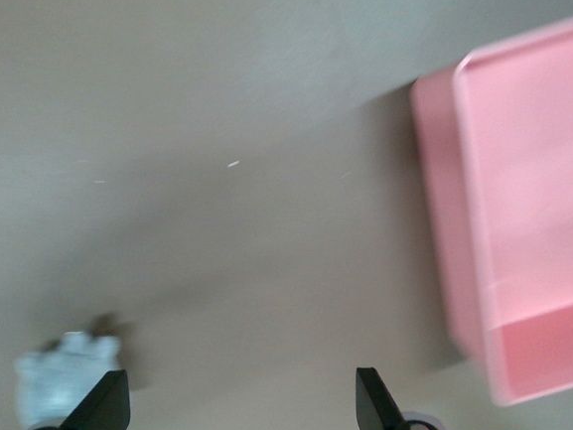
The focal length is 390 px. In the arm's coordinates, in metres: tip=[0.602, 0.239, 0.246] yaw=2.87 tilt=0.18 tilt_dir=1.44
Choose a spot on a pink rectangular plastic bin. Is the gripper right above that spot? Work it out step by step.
Pink rectangular plastic bin: pixel (499, 116)
Going straight down, the gripper lands at: (248, 224)
Offset right in the picture ≈ 0.253 m
Offset up in the picture ≈ 0.105 m
Picture right, in the arm's axes = (cos(yaw), sin(yaw)) = (cos(2.87), sin(2.87)) = (-0.963, 0.268)
Picture up, in the arm's axes = (-sin(yaw), cos(yaw)) = (-0.268, -0.963)
Move = offset right × picture right + offset up × picture up = 0.253 × (-0.963, 0.268) + 0.105 × (-0.268, -0.963) = (-0.272, -0.033) m
Goal = tip + move = (0.602, 0.239) + (-0.272, -0.033) = (0.330, 0.206) m
Distance to move = √((-0.272)² + (-0.033)²) = 0.274 m
Lined up (within 0.02 m)? 0.274 ≥ 0.02, so no
